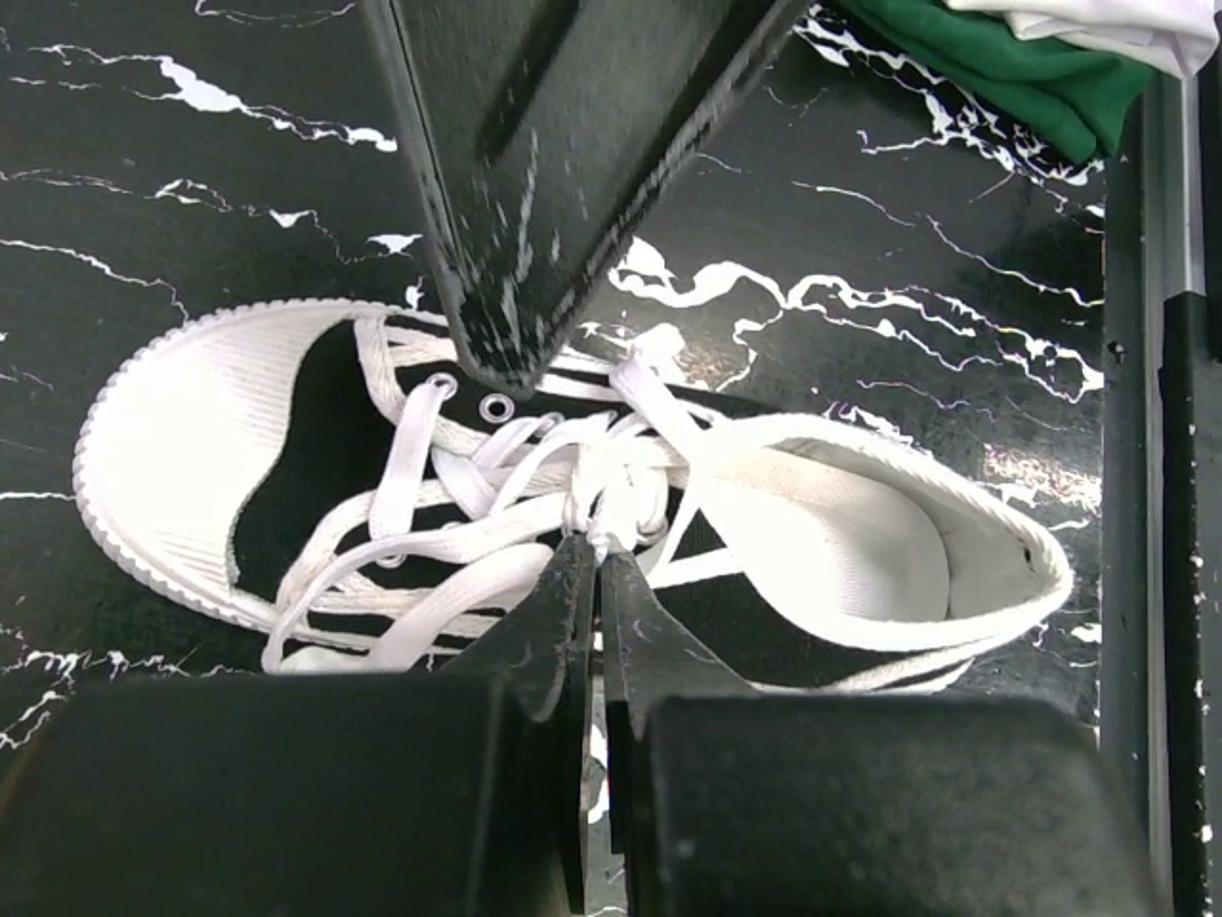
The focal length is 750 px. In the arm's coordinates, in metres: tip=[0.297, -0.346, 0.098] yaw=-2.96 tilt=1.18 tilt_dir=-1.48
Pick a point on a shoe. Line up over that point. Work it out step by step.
Shoe: pixel (287, 449)
Where the gripper would land: (543, 610)
Gap right in the picture ~ -0.071 m
Gap up in the picture ~ 0.032 m
Picture right, in the arm's axes = (cos(yaw), sin(yaw)) = (cos(-2.96), sin(-2.96)) = (-0.984, -0.181)
Picture up, in the arm's axes = (-sin(yaw), cos(yaw)) = (0.181, -0.984)
Move = gap right * picture right + gap up * picture up = -0.071 * (-0.984, -0.181) + 0.032 * (0.181, -0.984) = (0.076, -0.019) m
Goal = tip + move = (0.297, -0.346) + (0.076, -0.019) = (0.373, -0.365) m
Length of the move = sqrt(0.076**2 + (-0.019)**2) = 0.078 m
Lined up to begin with (within 0.02 m)? 0.078 >= 0.02, so no
